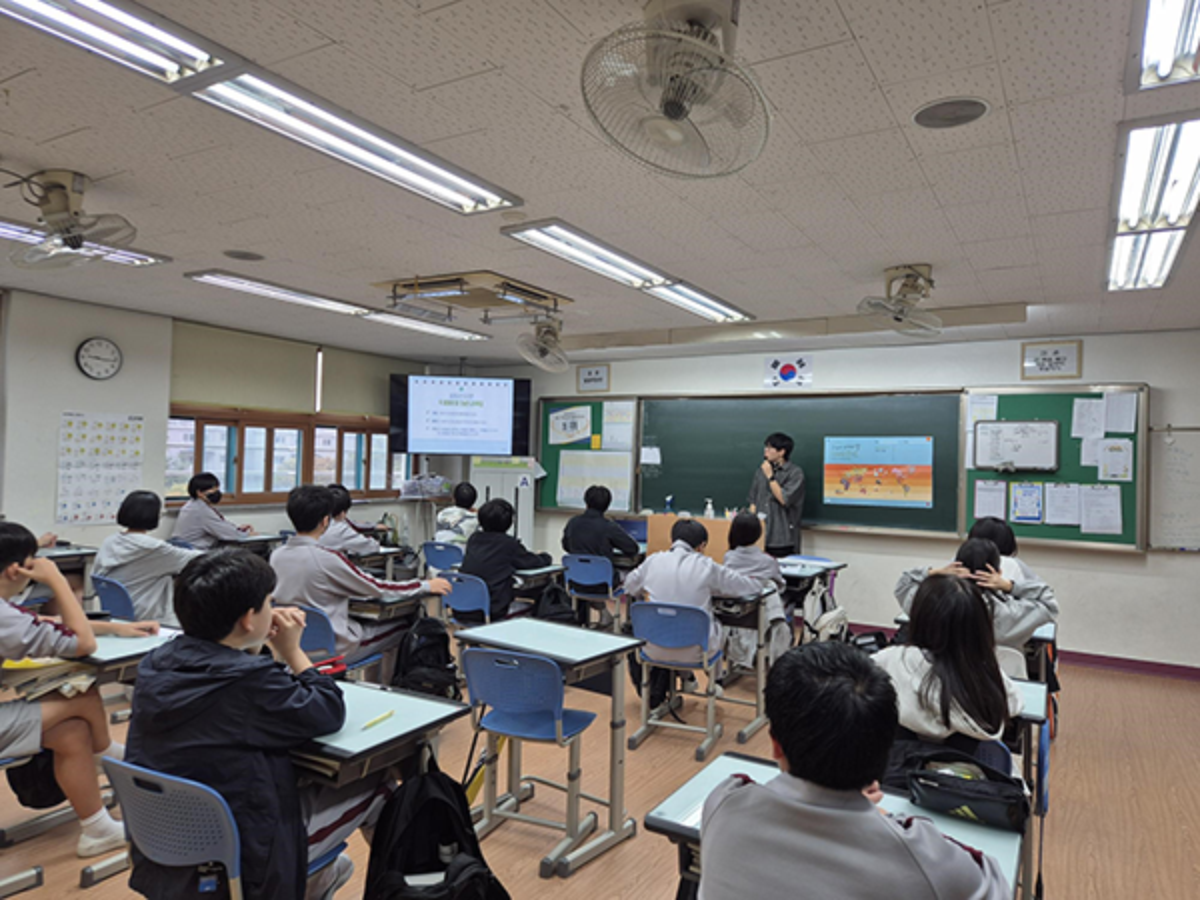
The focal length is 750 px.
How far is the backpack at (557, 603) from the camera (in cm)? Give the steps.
Opposite edges: (532, 613), (576, 612)
True size ≈ 26.1 cm
Size in the image = √((576 − 532)² + (613 − 612)²) = 44 px
Depth = focal length × true size ÷ size in the image = 750 × 26.1 ÷ 44 = 444.9 cm
